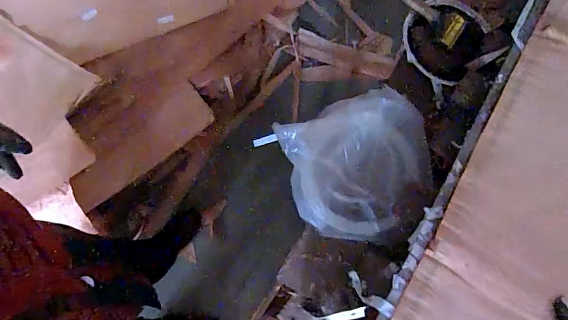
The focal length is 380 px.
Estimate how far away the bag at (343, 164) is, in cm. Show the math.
Edges: (342, 99), (387, 244)
Physical size ≈ 24.0 cm
Size in the image = √((387 − 342)² + (244 − 99)²) = 152 px
Depth = focal length × physical size ÷ size in the image = 380 × 24.0 ÷ 152 = 60.0 cm
